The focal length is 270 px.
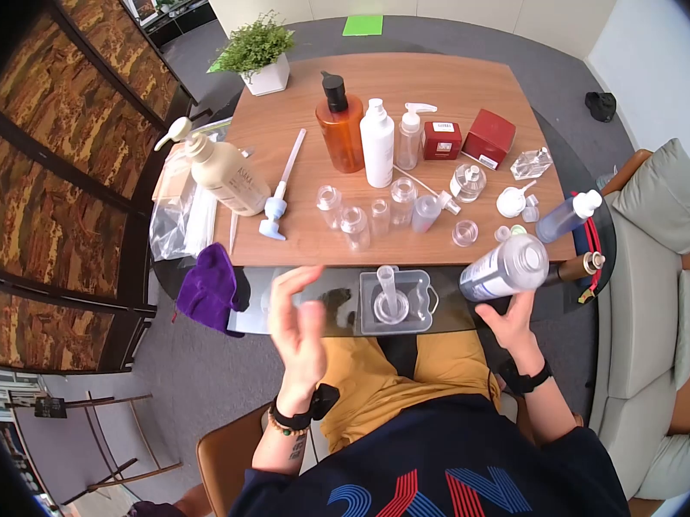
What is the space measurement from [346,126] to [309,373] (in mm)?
342

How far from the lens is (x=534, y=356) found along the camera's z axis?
0.315 metres

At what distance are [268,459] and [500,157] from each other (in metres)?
0.647

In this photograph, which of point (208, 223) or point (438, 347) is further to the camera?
point (438, 347)

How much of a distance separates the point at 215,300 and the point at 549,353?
1.267 m

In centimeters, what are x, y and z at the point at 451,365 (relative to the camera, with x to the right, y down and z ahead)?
(25.4, 25.9, 56.2)

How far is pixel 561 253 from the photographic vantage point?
0.372 m

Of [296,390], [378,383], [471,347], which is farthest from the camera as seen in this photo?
[471,347]

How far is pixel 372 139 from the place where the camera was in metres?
0.326

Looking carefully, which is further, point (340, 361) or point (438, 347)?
point (438, 347)

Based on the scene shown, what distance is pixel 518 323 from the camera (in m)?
0.310

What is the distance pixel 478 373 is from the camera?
517mm

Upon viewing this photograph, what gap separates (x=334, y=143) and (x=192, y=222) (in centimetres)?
32.1

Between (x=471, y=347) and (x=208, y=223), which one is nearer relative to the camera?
(x=208, y=223)

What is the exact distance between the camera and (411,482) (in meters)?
0.213

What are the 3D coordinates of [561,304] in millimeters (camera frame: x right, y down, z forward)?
(971, 210, 880)

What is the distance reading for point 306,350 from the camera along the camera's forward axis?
26.7 centimetres

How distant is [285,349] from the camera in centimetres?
27.5

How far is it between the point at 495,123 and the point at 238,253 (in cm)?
52.6

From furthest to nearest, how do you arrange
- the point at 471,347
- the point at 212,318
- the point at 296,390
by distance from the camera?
the point at 471,347 → the point at 212,318 → the point at 296,390

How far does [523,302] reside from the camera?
0.994 feet

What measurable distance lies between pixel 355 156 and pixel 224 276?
1.024 ft

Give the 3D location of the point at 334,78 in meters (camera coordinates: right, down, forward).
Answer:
(-0.017, -0.230, 0.282)
